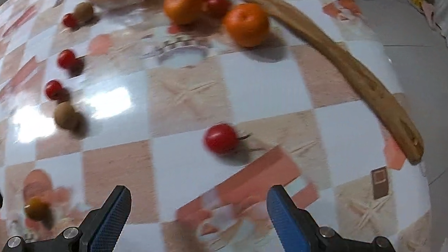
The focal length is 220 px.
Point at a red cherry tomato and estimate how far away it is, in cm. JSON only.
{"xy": [221, 137], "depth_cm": 14.2}
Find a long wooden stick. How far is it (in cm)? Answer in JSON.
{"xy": [326, 47], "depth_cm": 15.8}
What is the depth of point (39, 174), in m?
0.171
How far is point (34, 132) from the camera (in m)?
0.185
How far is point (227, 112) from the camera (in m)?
0.165
